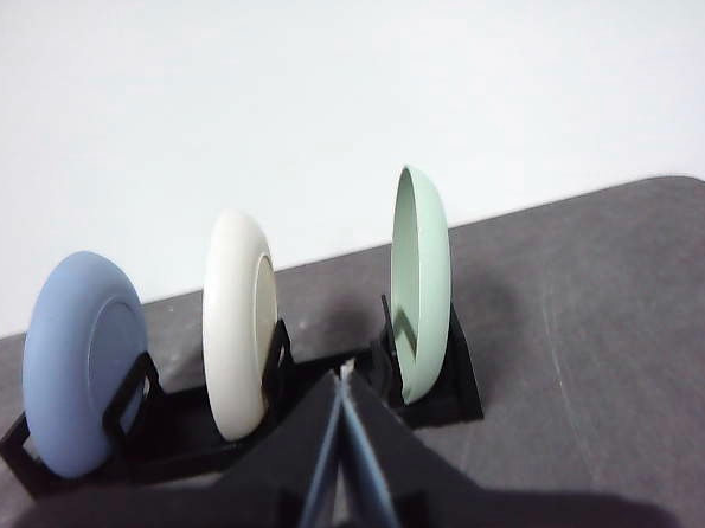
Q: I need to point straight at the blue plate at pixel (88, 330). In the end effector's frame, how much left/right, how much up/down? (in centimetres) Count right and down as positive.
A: [-20.4, 11.9]
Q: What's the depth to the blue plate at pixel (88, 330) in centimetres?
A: 43.0
